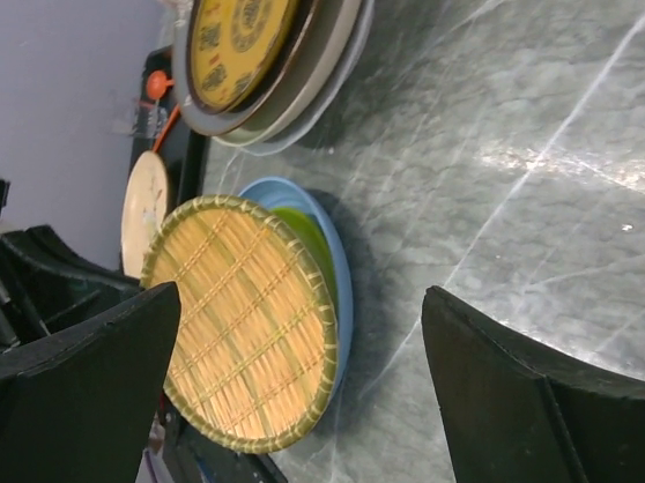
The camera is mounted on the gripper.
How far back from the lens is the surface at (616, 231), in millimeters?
around 184 millimeters

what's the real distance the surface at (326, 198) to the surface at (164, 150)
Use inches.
around 15.4 inches

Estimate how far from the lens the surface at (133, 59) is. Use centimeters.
around 72.0 centimeters

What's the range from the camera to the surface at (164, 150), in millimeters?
around 639 millimeters

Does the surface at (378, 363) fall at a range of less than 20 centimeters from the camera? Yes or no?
no

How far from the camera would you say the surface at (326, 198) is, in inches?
around 13.2 inches

